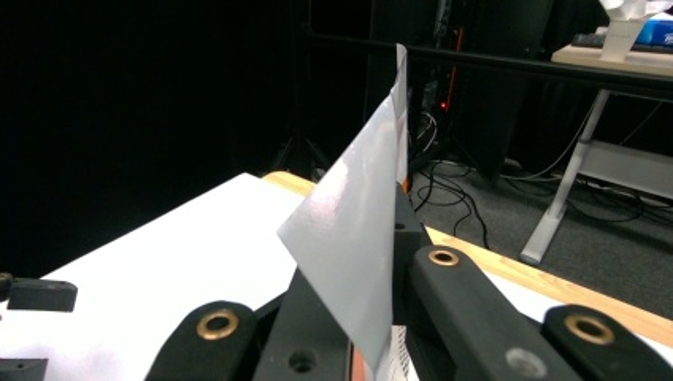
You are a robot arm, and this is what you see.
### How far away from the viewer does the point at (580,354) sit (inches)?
2.0 in

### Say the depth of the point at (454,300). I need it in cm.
6.0 cm

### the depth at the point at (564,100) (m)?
1.588 m

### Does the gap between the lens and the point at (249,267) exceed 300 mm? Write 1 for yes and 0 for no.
1

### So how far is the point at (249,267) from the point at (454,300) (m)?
0.372 m

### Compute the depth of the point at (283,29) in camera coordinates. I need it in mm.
1233 mm

